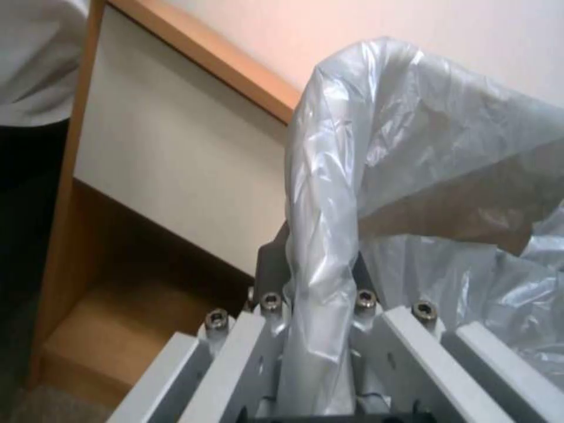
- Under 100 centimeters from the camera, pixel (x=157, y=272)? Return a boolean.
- true
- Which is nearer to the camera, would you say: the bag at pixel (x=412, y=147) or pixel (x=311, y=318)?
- pixel (x=311, y=318)
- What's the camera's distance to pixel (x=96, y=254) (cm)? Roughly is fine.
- approximately 47 centimeters
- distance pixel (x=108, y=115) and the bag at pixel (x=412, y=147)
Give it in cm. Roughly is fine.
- approximately 30 centimeters
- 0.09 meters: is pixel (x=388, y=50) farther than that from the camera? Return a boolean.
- true
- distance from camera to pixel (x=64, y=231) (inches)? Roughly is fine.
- approximately 14 inches
